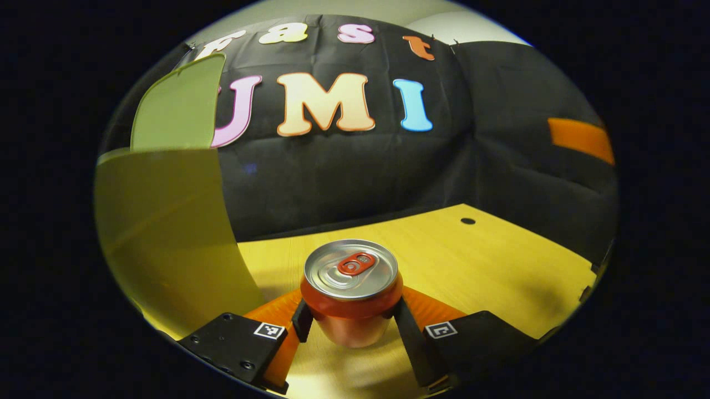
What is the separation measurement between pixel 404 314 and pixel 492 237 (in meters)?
0.468

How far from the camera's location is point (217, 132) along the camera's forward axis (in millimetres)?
406

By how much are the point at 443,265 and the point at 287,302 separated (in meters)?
0.339

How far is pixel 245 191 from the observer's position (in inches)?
19.66

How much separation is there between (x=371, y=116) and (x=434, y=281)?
1.940ft

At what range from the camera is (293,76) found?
0.434 metres

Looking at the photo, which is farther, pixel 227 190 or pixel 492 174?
pixel 492 174

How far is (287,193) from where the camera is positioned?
55.0cm

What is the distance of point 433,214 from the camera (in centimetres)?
58.5

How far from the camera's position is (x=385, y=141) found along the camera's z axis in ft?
1.939

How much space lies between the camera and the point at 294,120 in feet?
1.591

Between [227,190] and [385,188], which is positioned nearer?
[227,190]

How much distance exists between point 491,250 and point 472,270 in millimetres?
112

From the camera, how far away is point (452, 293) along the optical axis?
23.8 cm

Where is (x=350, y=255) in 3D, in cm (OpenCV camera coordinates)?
(-0.2, 3.8, 10.2)

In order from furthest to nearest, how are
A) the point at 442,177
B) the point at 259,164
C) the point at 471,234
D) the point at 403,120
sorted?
the point at 442,177 > the point at 403,120 > the point at 259,164 > the point at 471,234

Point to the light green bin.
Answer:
(167,233)

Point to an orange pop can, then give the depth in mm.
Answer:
(350, 294), 78 mm

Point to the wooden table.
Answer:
(498, 265)

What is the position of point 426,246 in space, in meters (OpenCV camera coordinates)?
(0.183, 0.131, 0.405)
